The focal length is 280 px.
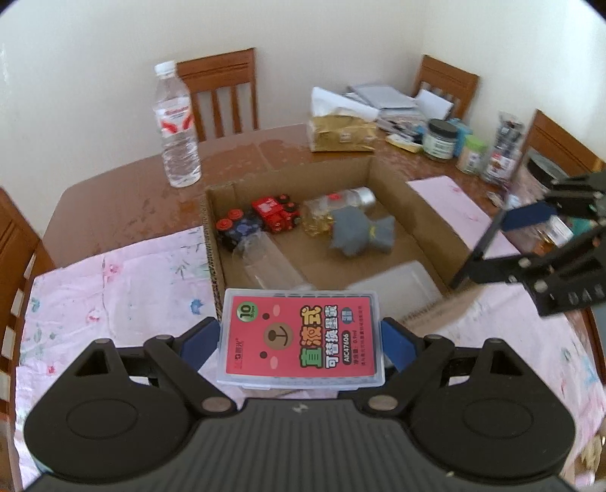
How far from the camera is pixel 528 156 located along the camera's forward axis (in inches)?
12.08

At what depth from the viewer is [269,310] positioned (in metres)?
0.146

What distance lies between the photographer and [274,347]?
136 mm

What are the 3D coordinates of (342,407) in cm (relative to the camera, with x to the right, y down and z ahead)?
(1.0, 3.6, 5.8)

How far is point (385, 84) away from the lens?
50.25 inches

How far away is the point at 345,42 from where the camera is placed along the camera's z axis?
3.420 feet

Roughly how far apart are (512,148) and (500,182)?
84 millimetres

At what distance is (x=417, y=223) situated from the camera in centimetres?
33.0

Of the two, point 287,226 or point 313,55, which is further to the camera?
point 313,55

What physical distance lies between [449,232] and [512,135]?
1.117 ft

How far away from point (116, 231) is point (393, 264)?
1.367 feet

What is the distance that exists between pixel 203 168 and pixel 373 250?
354 millimetres

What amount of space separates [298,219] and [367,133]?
0.283 meters

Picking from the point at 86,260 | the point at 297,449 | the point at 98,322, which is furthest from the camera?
the point at 86,260

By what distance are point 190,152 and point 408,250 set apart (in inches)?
14.48

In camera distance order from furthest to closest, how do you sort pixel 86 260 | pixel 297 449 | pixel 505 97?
pixel 505 97
pixel 86 260
pixel 297 449

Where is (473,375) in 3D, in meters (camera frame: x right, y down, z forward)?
(0.051, 0.035, 0.065)

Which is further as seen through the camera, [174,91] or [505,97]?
[505,97]

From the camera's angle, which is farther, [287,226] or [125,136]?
[125,136]

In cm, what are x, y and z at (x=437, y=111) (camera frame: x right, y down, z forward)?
(66.4, -68.8, 111.8)

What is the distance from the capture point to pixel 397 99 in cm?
110.4

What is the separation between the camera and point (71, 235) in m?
0.382

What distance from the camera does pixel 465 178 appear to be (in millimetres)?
495
